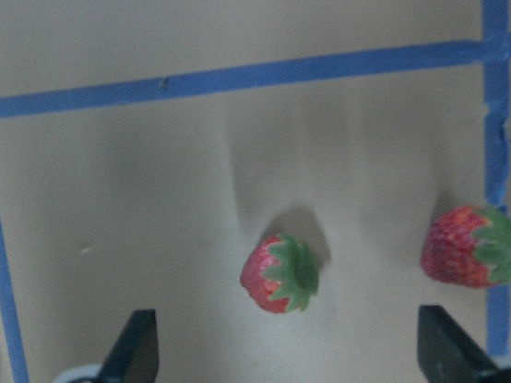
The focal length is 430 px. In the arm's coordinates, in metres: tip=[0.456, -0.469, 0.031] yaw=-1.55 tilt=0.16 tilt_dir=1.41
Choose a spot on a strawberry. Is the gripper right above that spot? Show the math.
Strawberry: pixel (473, 248)
Where the gripper would land: (286, 311)
Offset right in the image ~ 0.067 m
Offset up in the image ~ 0.027 m
Image right, in the arm's axes = (cos(yaw), sin(yaw)) = (cos(-1.55), sin(-1.55)) = (0.021, -1.000)
Image up, in the arm's axes = (-sin(yaw), cos(yaw)) = (1.000, 0.021)
Move = offset right * image right + offset up * image up = 0.067 * (0.021, -1.000) + 0.027 * (1.000, 0.021) = (0.028, -0.066) m
Target = tip + move = (0.456, -0.469) + (0.028, -0.066) = (0.484, -0.535) m
Length of the move = sqrt(0.028**2 + (-0.066)**2) = 0.072 m
Lined up (within 0.02 m)? 0.072 >= 0.02, so no
